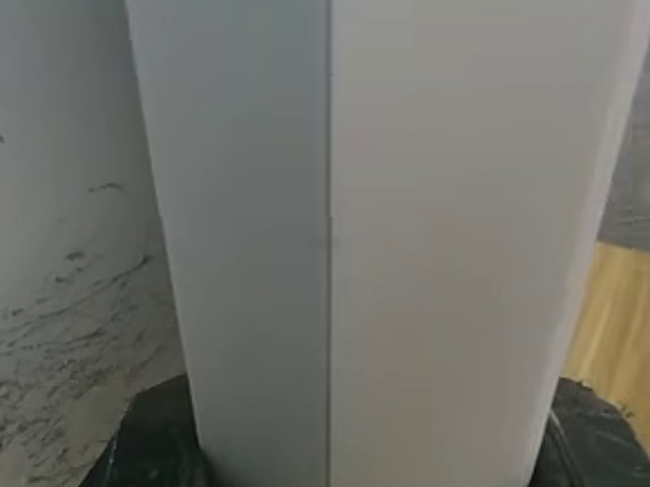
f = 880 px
- Using depth, how far is the spot at pixel <195, 284> from the spot at pixel <331, 443>?
- 0.017 meters
- the camera and the spot at pixel <586, 123> more than 0.13 meters apart?
- No
- How far is the spot at pixel <253, 320> from where the picture was taken?
- 0.063 meters
- What is the depth value of the spot at pixel <347, 90>?
- 0.054 meters
- What distance separates the spot at pixel <195, 284> from the camera?
- 0.063 meters
